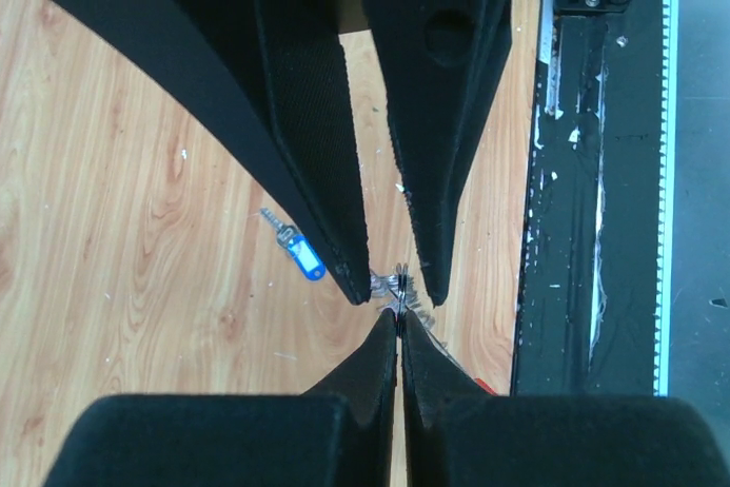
The horizontal offset in the image from the tool tip to the blue-headed silver key at [292, 241] is 4.3 in left.
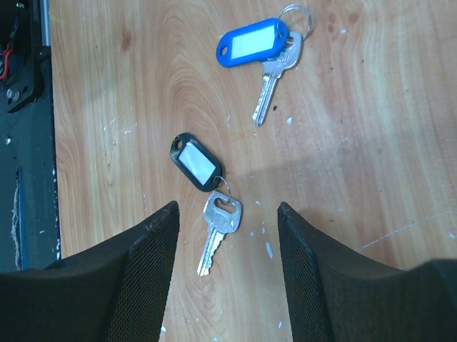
The horizontal offset in the image from the tool tip to the blue key at [252, 43] is 0.5 in right.
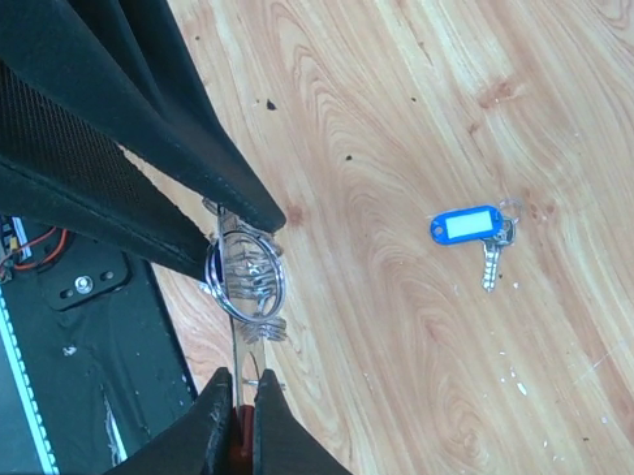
The horizontal offset in the image from the tool tip to the blue key at [471, 224] is 5.7 in right.
